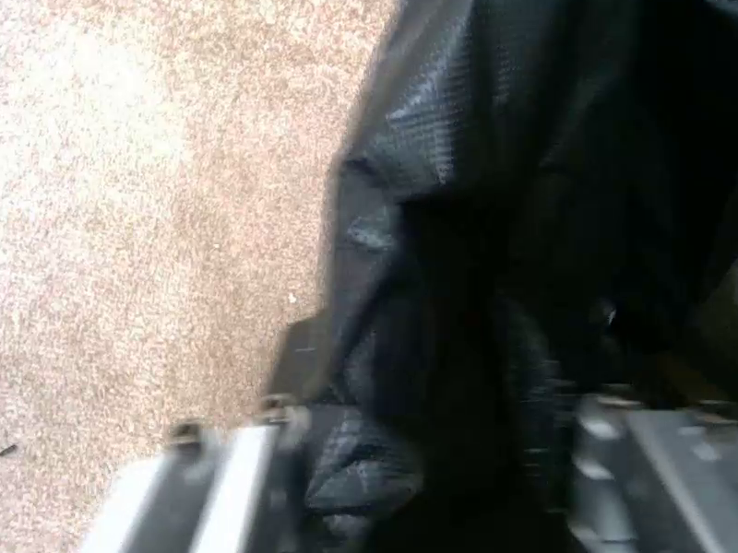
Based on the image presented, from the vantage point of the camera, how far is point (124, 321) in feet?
1.160

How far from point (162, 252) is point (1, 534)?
17.8 centimetres

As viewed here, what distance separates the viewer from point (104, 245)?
36.7 cm

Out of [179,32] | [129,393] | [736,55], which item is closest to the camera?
[736,55]

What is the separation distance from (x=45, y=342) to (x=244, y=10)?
0.268m

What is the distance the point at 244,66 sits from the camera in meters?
0.409

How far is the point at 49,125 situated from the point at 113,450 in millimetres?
216

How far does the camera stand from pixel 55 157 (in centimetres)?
38.3

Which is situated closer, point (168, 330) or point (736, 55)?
point (736, 55)

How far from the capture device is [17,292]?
1.166 ft

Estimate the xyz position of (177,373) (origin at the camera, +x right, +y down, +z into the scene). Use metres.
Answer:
(-0.144, 0.055, 0.345)

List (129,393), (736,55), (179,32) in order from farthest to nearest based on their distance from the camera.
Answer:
1. (179,32)
2. (129,393)
3. (736,55)

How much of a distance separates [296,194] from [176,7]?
0.183m

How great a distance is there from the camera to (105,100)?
0.397m

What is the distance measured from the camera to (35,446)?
12.99 inches

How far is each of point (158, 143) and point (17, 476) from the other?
213 mm

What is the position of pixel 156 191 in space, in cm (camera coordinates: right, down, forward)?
(-17.5, -5.3, 37.9)

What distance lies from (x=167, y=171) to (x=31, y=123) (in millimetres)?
119

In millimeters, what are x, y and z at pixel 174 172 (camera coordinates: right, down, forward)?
(-162, -65, 383)

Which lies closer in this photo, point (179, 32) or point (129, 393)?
point (129, 393)

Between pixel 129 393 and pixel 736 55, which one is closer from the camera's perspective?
pixel 736 55

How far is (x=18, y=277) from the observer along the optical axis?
0.358 meters

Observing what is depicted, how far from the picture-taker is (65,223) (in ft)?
1.214
